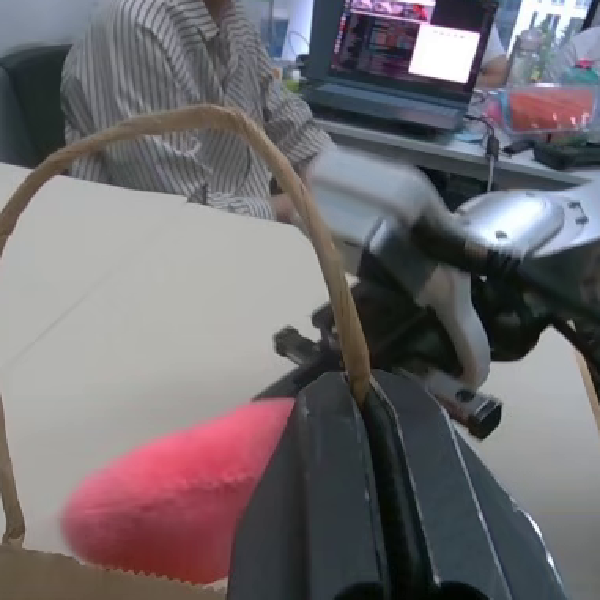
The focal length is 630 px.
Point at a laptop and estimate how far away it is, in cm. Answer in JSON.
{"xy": [403, 66], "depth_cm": 127.7}
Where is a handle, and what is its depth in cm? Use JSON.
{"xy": [344, 311], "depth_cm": 9.0}
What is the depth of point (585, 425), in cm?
46.1
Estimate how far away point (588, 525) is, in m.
0.374
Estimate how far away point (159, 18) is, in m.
0.950
